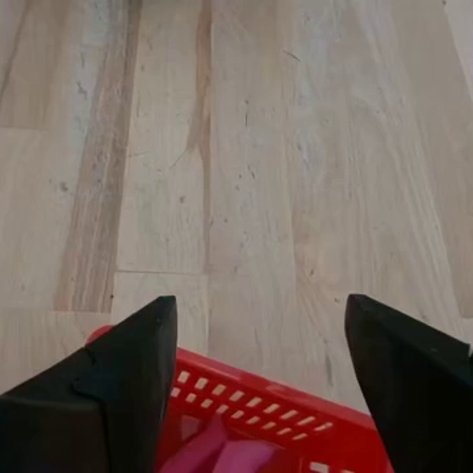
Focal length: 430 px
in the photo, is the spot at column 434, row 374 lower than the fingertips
Yes.
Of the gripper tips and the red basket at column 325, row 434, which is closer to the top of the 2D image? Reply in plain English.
The gripper tips are closer to the top edge than the red basket at column 325, row 434.
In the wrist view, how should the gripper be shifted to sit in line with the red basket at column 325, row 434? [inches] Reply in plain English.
Needs 1.1in right and 2.7in down to point at the red basket at column 325, row 434.
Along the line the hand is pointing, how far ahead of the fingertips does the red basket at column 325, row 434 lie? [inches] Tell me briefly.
Roughly 1.1in.
